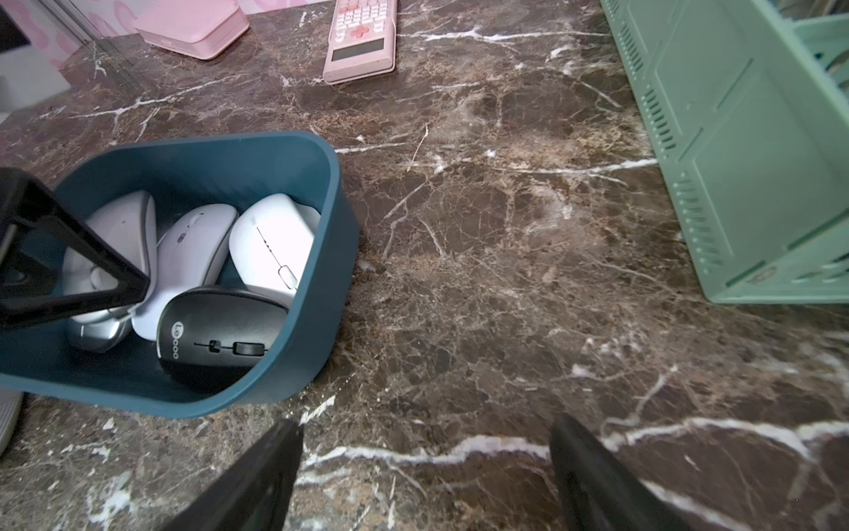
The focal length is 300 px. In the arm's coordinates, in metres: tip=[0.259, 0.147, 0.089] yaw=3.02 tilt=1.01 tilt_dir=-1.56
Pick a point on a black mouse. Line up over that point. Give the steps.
Black mouse: at (219, 325)
Going straight down, the gripper lands at: (452, 443)
Error right in the picture ≈ -0.127 m
Error up in the picture ≈ 0.054 m
Picture right, in the arm's axes = (cos(yaw), sin(yaw)) = (cos(3.02), sin(3.02)) = (-0.993, 0.121)
Picture up, in the arm's axes = (-sin(yaw), cos(yaw)) = (-0.121, -0.993)
Move = error right × picture right + error up × picture up = -0.127 × (-0.993, 0.121) + 0.054 × (-0.121, -0.993) = (0.120, -0.069) m
Goal = tip + move = (0.259, 0.147) + (0.120, -0.069) = (0.379, 0.078) m
Length of the move = √(0.120² + (-0.069)²) = 0.138 m
Lined up to begin with (within 0.02 m)? 0.138 ≥ 0.02, so no
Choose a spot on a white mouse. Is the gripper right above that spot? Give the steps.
White mouse: at (193, 244)
Going straight down, the gripper lands at: (452, 443)
Error right in the picture ≈ -0.190 m
Error up in the picture ≈ 0.123 m
Picture right, in the arm's axes = (cos(yaw), sin(yaw)) = (cos(3.02), sin(3.02)) = (-0.993, 0.121)
Picture up, in the arm's axes = (-sin(yaw), cos(yaw)) = (-0.121, -0.993)
Move = error right × picture right + error up × picture up = -0.190 × (-0.993, 0.121) + 0.123 × (-0.121, -0.993) = (0.174, -0.145) m
Goal = tip + move = (0.259, 0.147) + (0.174, -0.145) = (0.433, 0.002) m
Length of the move = √(0.174² + (-0.145)²) = 0.226 m
Lined up (within 0.02 m)? 0.226 ≥ 0.02, so no
